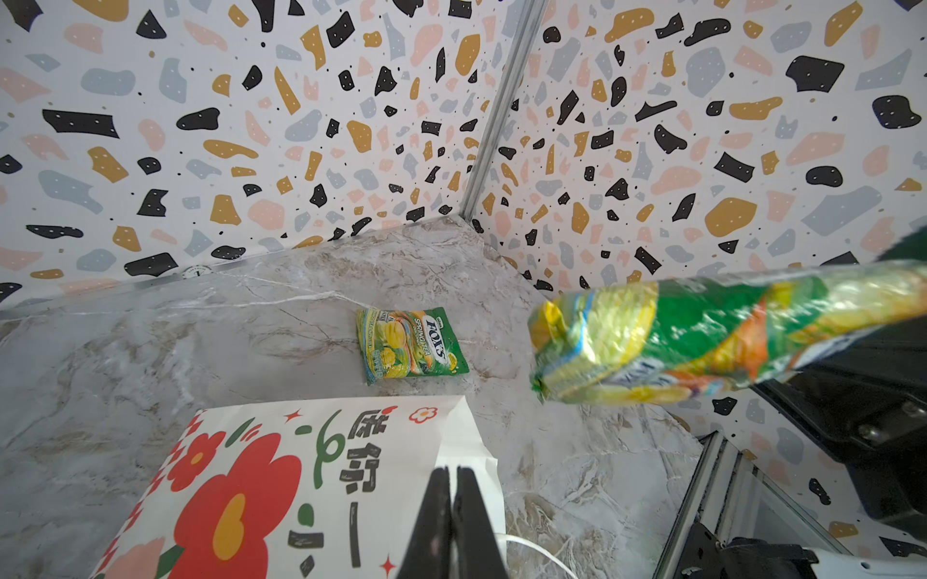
how wide is the packet seen at (410, 344), more than 200 millimeters? Write 1 for yes and 0 for no.
Answer:
0
depth of the paper bag
[millimetres] Use a full sentence.
Answer:
Looking through the camera, the paper bag is about 183 millimeters away.
how long is the packet seen at (410, 344)
[millimetres] Use a full sentence.
Answer:
The length of the packet seen at (410, 344) is about 164 millimeters.
